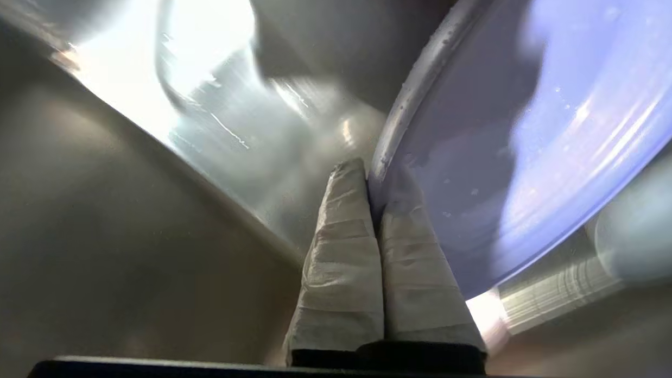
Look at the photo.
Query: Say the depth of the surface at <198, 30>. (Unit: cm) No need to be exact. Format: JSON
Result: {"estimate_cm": 20}
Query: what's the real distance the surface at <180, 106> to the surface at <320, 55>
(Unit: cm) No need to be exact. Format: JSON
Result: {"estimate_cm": 9}
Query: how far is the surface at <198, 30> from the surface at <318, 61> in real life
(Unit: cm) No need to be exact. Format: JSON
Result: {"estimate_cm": 7}
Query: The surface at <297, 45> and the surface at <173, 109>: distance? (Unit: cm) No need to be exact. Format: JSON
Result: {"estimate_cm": 9}
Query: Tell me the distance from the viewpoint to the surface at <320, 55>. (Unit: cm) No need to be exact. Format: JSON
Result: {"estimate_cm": 20}
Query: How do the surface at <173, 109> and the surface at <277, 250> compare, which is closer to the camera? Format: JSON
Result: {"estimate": "surface at <173, 109>"}
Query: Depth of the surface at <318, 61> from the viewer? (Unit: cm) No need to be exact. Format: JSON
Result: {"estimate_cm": 21}
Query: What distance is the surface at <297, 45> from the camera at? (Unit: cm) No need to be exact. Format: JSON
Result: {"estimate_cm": 20}
